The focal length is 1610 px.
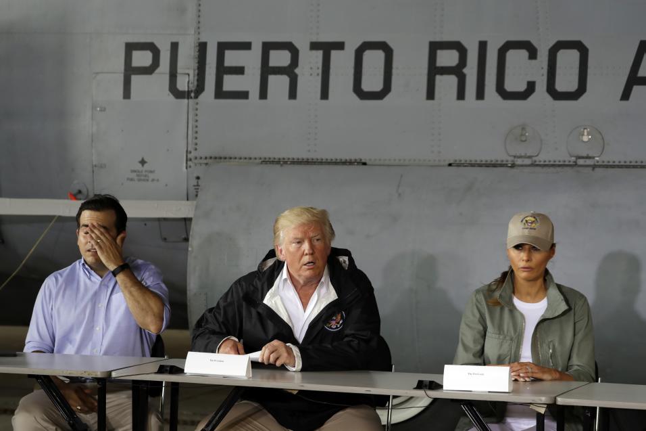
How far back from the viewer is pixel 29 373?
670 centimetres

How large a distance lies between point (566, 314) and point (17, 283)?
6425 millimetres

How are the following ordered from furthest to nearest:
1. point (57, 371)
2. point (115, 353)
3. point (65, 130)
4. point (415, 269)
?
1. point (65, 130)
2. point (415, 269)
3. point (115, 353)
4. point (57, 371)

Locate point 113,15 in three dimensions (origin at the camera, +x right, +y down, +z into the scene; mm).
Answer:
(-1523, -1452, 11703)

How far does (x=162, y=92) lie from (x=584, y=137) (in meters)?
3.04

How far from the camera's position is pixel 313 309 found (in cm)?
766

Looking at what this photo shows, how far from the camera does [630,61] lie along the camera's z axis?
10469mm

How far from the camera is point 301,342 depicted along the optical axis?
754 cm

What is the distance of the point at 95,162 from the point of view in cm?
1170

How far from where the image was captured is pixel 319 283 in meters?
7.79

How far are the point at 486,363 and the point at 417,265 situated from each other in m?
2.23

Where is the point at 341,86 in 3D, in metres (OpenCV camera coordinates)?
(0.13, -0.88, 11.03)

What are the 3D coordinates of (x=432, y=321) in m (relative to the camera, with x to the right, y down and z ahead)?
(0.68, 0.66, 9.98)

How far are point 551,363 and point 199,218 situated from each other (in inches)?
141

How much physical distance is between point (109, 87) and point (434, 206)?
2.80 meters

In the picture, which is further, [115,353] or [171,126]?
[171,126]

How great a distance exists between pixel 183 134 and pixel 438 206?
2.21 metres

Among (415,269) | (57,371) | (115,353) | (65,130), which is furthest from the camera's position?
(65,130)

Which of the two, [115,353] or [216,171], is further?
[216,171]

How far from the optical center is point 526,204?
32.9ft

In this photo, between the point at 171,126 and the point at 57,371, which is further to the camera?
the point at 171,126

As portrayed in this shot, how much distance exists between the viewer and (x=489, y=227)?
9984 millimetres

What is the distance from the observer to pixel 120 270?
842 cm
